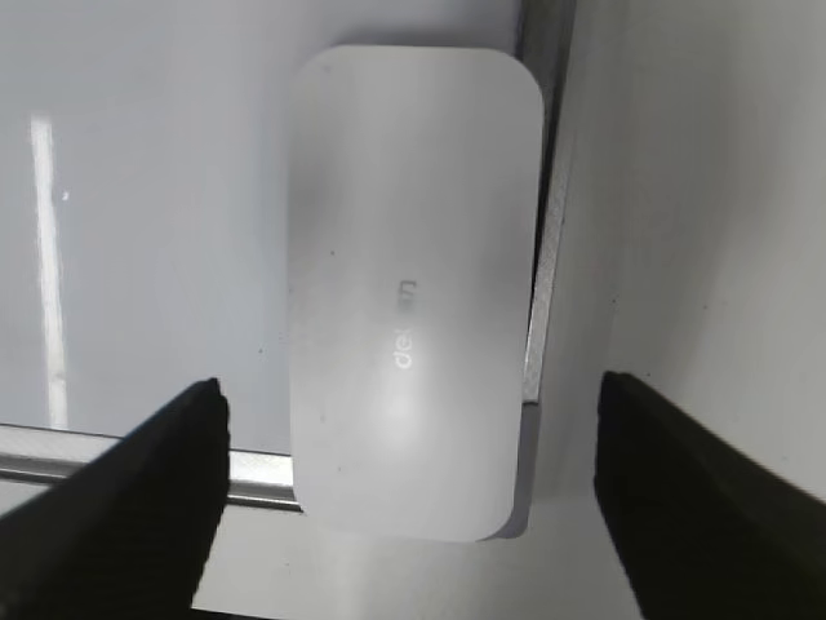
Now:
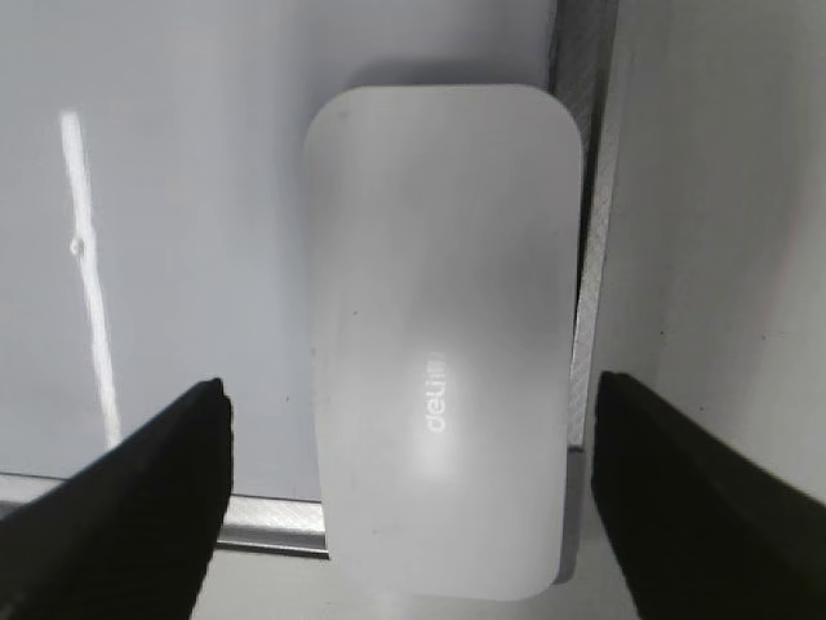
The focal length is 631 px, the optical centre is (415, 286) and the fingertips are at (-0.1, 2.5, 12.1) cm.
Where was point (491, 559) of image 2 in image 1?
[449, 501]
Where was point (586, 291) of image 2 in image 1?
[545, 252]
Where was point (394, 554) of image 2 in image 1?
[359, 493]
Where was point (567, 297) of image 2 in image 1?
[526, 259]
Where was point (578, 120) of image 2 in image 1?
[543, 90]
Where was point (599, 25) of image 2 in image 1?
[561, 7]
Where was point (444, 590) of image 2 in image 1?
[404, 532]
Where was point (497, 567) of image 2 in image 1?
[454, 509]
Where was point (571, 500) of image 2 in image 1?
[525, 452]
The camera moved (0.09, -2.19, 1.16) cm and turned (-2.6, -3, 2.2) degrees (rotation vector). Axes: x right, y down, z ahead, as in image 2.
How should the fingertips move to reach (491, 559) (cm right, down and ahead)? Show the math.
Same point in image 1: (449, 501)
Lens distortion: small
Without the rotation = (449, 501) rotated by (2.6, 3, -2.2) degrees = (489, 468)
Disparity in y = 468 - 559 = -91 px
Pixels from centre = 468 - 286 = 182 px
Depth = (focal length * move down - pixels from centre * move ahead) / disparity = (631 * (-2.19) - 182 * 1.16) / (-91) = (-1381.89 - 211.12) / (-91) = -1593.01 / (-91) = 17.5 cm
Right of the camera = (x - centre x) * depth / focal length = (491 - 415) * 17.5 / 631 = 2.1 cm
Down from the camera = (y - centre y) * depth / focal length = (559 - 286) * 17.5 / 631 = 7.6 cm
Offset = (right, down, depth) - fingertips = (2.1, 7.6, 17.5) - (-0.1, 2.5, 12.1) = (2.2, 5.1, 5.4) cm
Between the fingers? no
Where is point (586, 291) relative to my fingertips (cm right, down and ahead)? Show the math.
Same point in image 1: (545, 252)
Lens distortion: small
Without the rotation = (545, 252) rotated by (2.6, 3, -2.2) degrees = (578, 217)
Disparity in y = 217 - 291 = -74 px
Pixels from centre = 217 - 286 = -69 px
Depth = (focal length * move down - pixels from centre * move ahead) / disparity = (631 * (-2.19) - (-69) * 1.16) / (-74) = (-1381.89 - (-80.04)) / (-74) = -1301.85 / (-74) = 17.6 cm
Right of the camera = (x - centre x) * depth / focal length = (586 - 415) * 17.6 / 631 = 4.8 cm
Down from the camera = (y - centre y) * depth / focal length = (291 - 286) * 17.6 / 631 = 0.1 cm
Offset = (right, down, depth) - fingertips = (4.8, 0.1, 17.6) - (-0.1, 2.5, 12.1) = (4.9, -2.4, 5.5) cm
Between the fingers? no
